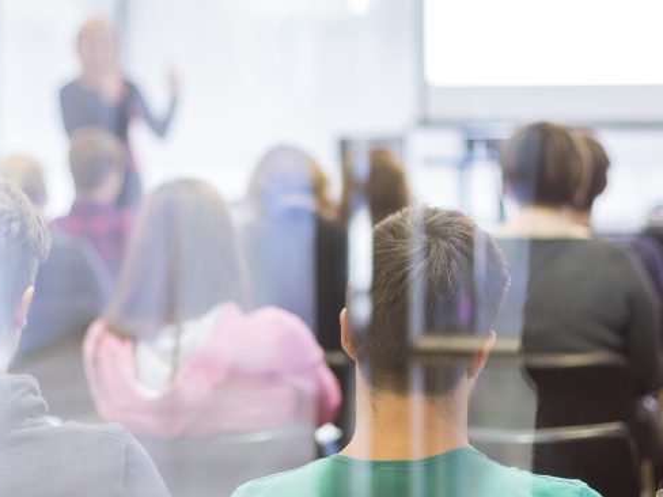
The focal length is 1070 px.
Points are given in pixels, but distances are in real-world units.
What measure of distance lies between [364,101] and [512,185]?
11.6 ft

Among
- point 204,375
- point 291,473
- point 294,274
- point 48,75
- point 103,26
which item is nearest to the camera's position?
point 291,473

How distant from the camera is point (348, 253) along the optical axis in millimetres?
2243

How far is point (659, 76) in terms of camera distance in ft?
14.3

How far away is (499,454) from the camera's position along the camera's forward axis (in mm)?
1480

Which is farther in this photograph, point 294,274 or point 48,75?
point 48,75

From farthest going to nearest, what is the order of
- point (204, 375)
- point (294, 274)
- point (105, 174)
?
point (105, 174) → point (294, 274) → point (204, 375)

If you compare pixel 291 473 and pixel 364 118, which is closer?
pixel 291 473

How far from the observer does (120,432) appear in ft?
4.02

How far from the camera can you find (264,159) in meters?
2.84

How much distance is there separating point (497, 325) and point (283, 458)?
616 millimetres

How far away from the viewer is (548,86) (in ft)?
14.6

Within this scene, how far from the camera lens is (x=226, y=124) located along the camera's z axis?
18.7 ft

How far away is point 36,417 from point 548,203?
1.21 m

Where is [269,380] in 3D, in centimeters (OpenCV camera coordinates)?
(-11, 25, 198)

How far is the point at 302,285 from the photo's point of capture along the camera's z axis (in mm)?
2472

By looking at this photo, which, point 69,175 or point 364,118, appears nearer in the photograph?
point 69,175

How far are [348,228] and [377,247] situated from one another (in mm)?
1297

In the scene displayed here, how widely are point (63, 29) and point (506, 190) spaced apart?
395cm

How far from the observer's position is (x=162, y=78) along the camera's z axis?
5724mm

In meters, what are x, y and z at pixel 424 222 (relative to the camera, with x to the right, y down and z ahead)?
(0.09, -0.03, 1.10)

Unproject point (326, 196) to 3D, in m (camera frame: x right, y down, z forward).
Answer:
(-0.01, -0.13, 2.67)

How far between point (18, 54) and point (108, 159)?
2670 mm
